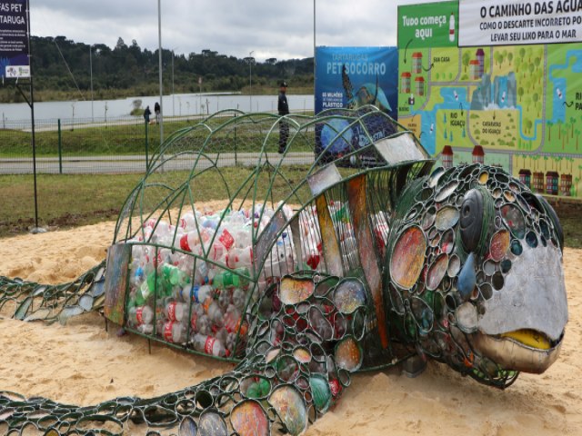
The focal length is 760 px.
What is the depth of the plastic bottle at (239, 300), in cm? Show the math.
Edge pixels: (239, 288), (239, 310)
True span ≈ 15.1 cm
Span in pixels = 310 - 288 = 22 px
Depth = focal length × true span / span in pixels = 760 × 15.1 / 22 = 521.6 cm
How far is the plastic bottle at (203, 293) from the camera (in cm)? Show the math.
Edge pixels: (193, 294), (211, 294)
True span ≈ 12.7 cm
Span in pixels = 211 - 193 = 18 px
Depth = focal length × true span / span in pixels = 760 × 12.7 / 18 = 536.2 cm
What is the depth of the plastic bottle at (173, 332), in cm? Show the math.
Edge pixels: (162, 332), (185, 332)
True span ≈ 16.9 cm
Span in pixels = 185 - 162 = 23 px
Depth = focal length × true span / span in pixels = 760 × 16.9 / 23 = 558.4 cm
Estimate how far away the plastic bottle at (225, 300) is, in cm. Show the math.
Edge pixels: (224, 289), (224, 309)
True span ≈ 14.1 cm
Span in pixels = 309 - 289 = 20 px
Depth = focal length × true span / span in pixels = 760 × 14.1 / 20 = 535.8 cm
